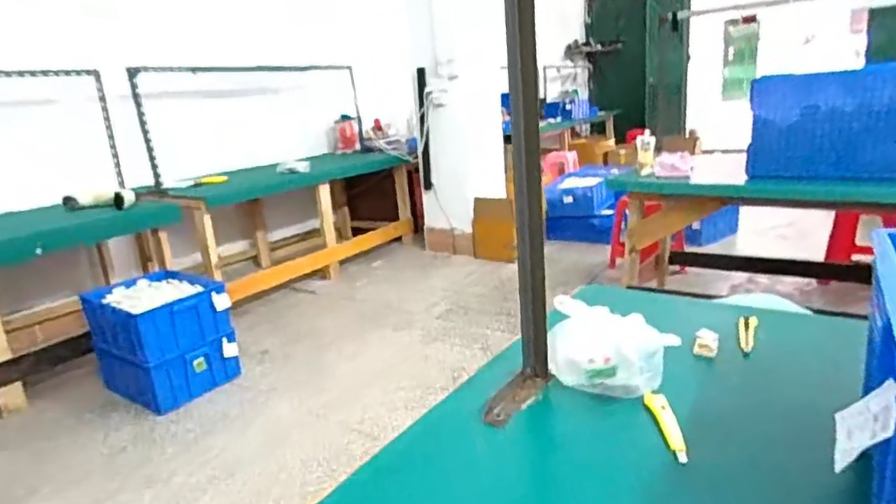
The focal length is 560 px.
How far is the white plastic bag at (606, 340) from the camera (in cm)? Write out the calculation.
Opposite edges: (554, 307), (681, 340)
Actual size parallel to the image plane ≈ 19.1 cm
Apparent size = √((681 − 554)² + (340 − 307)²) = 131 px
Distance from the camera = focal length × actual size / apparent size = 560 × 19.1 / 131 = 81.6 cm
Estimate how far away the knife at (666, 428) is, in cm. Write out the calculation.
Opposite edges: (648, 392), (687, 462)
Actual size parallel to the image plane ≈ 10.1 cm
Apparent size = √((687 − 648)² + (462 − 392)²) = 80 px
Distance from the camera = focal length × actual size / apparent size = 560 × 10.1 / 80 = 70.7 cm
